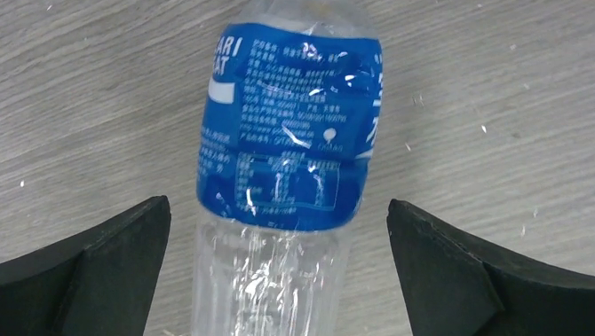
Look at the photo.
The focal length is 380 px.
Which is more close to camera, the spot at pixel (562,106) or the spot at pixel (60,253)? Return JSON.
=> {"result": "spot at pixel (60,253)"}
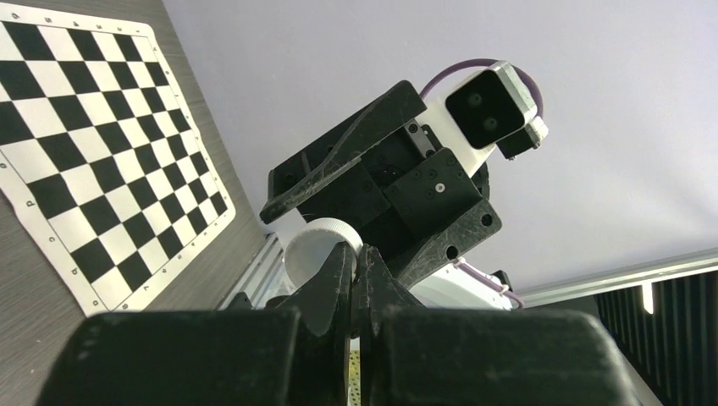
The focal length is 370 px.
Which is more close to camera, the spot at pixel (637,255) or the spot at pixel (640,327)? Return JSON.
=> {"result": "spot at pixel (637,255)"}
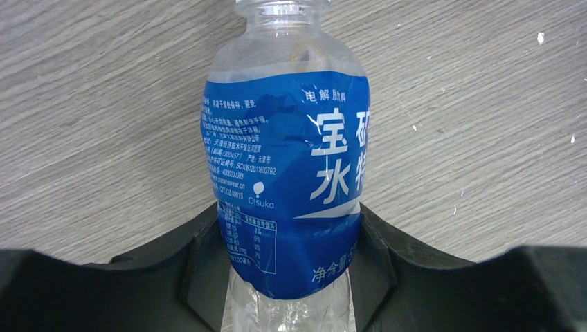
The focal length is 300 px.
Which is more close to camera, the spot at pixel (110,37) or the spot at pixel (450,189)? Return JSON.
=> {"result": "spot at pixel (110,37)"}
